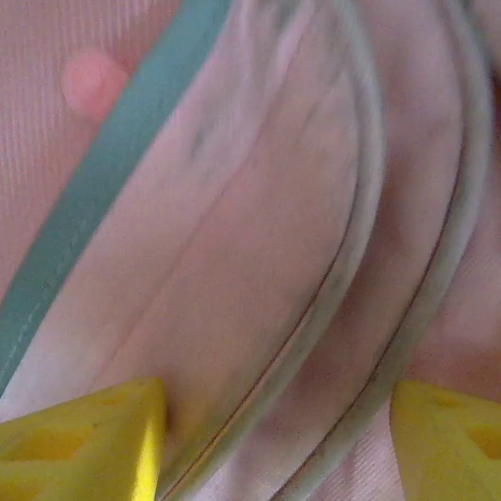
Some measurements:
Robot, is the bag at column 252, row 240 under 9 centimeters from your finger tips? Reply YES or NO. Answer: YES.
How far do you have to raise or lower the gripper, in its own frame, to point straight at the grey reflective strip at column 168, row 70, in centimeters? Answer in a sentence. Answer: Move the gripper 6.5 centimeters up.
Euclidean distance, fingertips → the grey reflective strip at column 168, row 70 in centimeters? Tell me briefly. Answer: About 7.9 centimeters straight-line.
